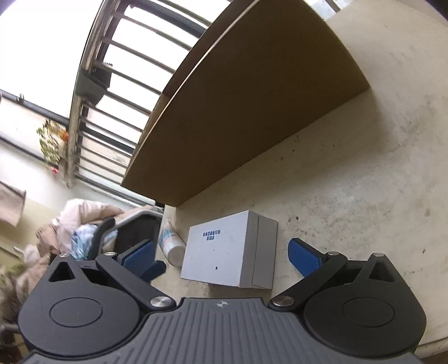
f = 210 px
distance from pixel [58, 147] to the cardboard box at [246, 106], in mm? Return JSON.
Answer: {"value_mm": 1417}
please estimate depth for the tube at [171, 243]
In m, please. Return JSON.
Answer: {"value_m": 0.281}
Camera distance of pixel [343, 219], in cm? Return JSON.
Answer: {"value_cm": 12.6}
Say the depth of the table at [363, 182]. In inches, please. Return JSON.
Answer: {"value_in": 4.7}
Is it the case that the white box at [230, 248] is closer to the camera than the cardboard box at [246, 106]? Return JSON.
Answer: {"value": true}
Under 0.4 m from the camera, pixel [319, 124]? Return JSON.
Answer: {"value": true}
